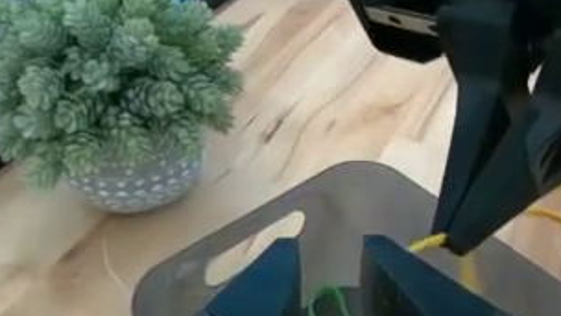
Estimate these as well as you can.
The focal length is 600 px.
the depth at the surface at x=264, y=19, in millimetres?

It's 586 millimetres away.

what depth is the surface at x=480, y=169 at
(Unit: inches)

Maybe 7.8 inches.

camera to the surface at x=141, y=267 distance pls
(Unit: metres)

About 0.345 metres from the camera.

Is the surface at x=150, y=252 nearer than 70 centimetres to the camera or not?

Yes.

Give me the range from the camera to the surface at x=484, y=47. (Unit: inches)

7.9 inches from the camera.

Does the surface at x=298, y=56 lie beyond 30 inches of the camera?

No.

